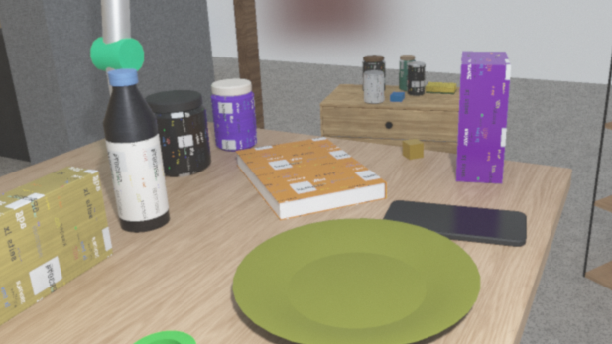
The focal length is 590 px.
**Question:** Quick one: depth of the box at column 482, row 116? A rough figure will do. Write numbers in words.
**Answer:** seventy-five centimetres

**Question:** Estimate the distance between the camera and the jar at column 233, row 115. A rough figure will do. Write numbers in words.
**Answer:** ninety-three centimetres

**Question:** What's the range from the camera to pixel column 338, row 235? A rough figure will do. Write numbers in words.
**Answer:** sixty-four centimetres

